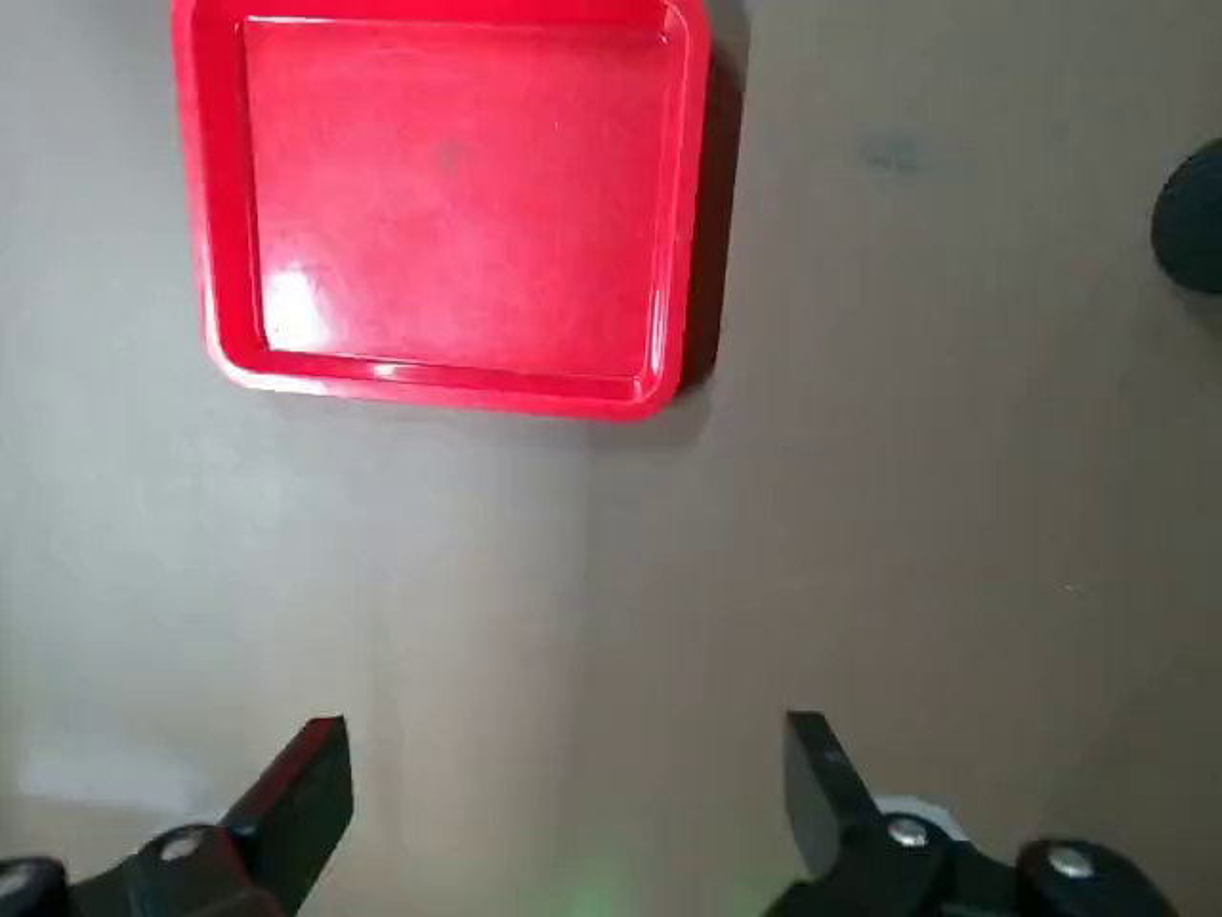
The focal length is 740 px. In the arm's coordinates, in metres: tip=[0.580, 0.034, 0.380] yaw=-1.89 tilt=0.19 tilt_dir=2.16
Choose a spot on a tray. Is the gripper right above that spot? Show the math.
Tray: at (461, 191)
Where the gripper would land: (664, 408)
Error right in the image ~ -0.137 m
Error up in the image ~ 0.138 m
Image right, in the arm's axes = (cos(yaw), sin(yaw)) = (cos(-1.89), sin(-1.89)) = (-0.314, -0.949)
Image up, in the arm's axes = (-sin(yaw), cos(yaw)) = (0.949, -0.314)
Move = error right * image right + error up * image up = -0.137 * (-0.314, -0.949) + 0.138 * (0.949, -0.314) = (0.174, 0.087) m
New position = tip + move = (0.580, 0.034) + (0.174, 0.087) = (0.754, 0.121) m
Length of the move = sqrt(0.174**2 + 0.087**2) = 0.195 m
Lined up (within 0.02 m)? 0.195 >= 0.02, so no
